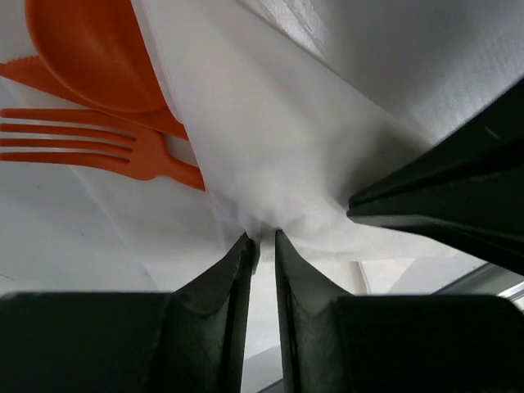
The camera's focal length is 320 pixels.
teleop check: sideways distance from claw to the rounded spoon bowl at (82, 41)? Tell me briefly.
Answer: 4.7 cm to the left.
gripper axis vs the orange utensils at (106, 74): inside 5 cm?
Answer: No
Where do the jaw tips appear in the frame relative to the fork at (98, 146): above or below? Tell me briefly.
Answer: In the frame, the jaw tips are below the fork at (98, 146).
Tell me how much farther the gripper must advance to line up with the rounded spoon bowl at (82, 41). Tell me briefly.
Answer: 0.5 cm or so.
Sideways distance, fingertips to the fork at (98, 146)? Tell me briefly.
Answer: From here, 5.2 cm to the left.
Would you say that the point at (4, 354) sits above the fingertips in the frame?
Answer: No.
